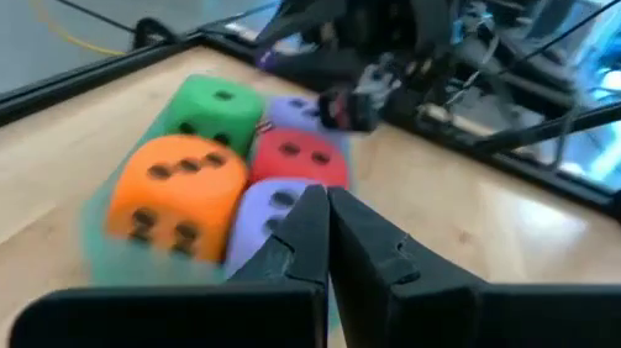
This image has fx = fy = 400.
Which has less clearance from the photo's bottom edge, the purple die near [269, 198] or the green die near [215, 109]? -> the purple die
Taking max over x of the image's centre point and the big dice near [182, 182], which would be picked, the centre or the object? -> the centre
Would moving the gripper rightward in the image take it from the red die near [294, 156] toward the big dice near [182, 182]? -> no
